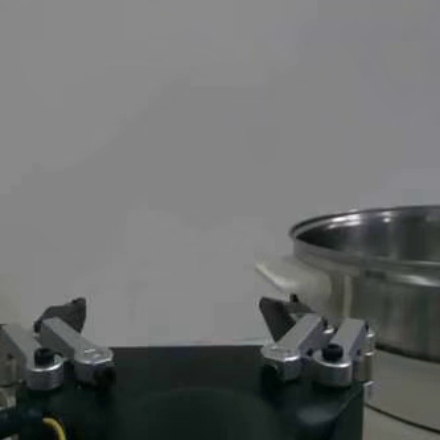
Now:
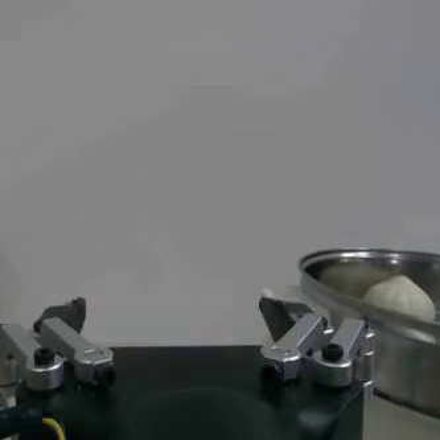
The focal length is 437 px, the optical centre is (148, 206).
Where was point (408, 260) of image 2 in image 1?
[401, 216]
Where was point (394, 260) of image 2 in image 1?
[387, 219]
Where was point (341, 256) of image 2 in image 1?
[332, 222]
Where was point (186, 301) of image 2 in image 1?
[181, 294]
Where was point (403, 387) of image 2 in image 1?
[414, 340]
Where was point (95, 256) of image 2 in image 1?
[81, 262]
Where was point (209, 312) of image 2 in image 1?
[206, 301]
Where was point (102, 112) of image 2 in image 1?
[66, 112]
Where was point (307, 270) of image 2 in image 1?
[298, 237]
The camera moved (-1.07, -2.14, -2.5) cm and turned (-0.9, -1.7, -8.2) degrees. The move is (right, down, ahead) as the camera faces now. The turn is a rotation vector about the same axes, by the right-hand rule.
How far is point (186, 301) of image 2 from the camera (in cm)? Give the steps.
Same point in image 1: (181, 294)
Lens distortion: small
Without the rotation = (181, 294) rotated by (0.9, 1.7, 8.2) degrees = (182, 292)
Disparity in y = 292 − 301 = -9 px, too small to triangulate
Depth by eye ≈ 74.5 cm
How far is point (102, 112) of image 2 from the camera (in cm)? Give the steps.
Same point in image 1: (66, 112)
Lens distortion: small
Without the rotation = (66, 112) rotated by (0.9, 1.7, 8.2) degrees = (94, 95)
Disparity in y = 95 − 112 = -17 px
Pixels from centre = 95 − 206 = -111 px
Depth = (focal length × move down − pixels from centre × move ahead) ÷ disparity = (437 × (-2.14) − (-111) × (-2.5)) ÷ (-17) = (-935.18 − 277.5) ÷ (-17) = -1212.68 ÷ (-17) = 71.3 cm
